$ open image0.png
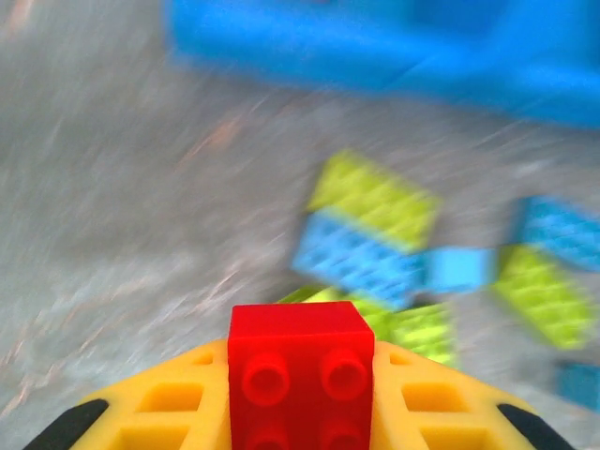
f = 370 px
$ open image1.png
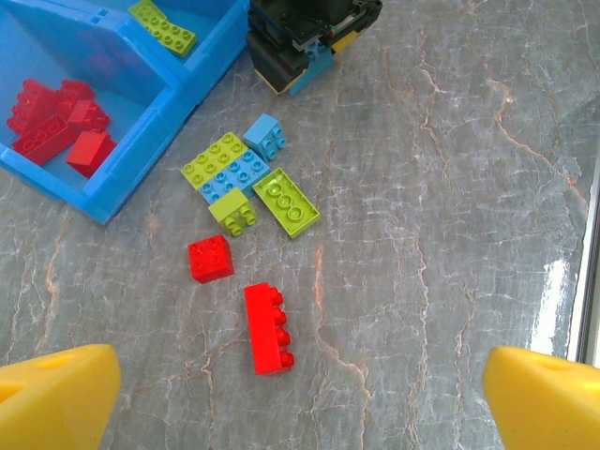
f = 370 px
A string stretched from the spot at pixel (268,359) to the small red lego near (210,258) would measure 0.099 m.
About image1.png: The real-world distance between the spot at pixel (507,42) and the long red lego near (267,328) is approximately 0.368 m.
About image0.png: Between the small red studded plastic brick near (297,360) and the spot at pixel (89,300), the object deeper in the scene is the spot at pixel (89,300).
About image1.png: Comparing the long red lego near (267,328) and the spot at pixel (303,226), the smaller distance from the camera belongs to the long red lego near (267,328).
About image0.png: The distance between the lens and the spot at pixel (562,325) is 0.221 m.
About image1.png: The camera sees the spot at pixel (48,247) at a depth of 0.371 m.
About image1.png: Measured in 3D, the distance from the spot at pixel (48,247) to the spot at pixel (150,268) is 0.123 m.
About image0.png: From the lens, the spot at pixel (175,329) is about 0.186 m away.
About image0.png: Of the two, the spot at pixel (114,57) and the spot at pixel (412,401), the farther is the spot at pixel (114,57).
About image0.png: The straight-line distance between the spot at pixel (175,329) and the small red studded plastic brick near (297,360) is 0.133 m.
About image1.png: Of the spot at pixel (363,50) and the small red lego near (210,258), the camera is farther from the spot at pixel (363,50).
